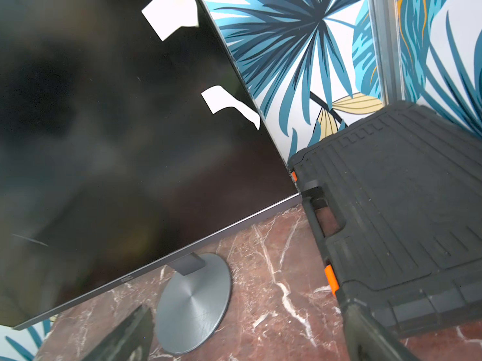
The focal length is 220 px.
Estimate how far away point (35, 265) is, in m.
0.316
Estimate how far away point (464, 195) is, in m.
0.280
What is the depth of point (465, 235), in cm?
25.3
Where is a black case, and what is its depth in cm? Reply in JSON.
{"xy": [443, 251], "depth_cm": 25.4}
